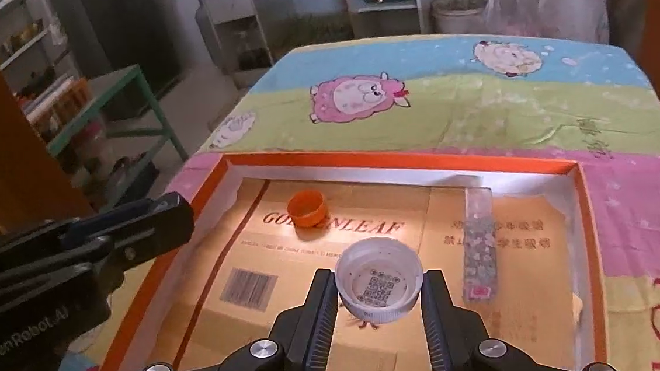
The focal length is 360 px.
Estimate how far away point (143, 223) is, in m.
0.129
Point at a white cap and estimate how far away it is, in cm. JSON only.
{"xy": [380, 275], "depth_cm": 12.4}
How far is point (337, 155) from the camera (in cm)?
27.9
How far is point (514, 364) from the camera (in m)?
0.071
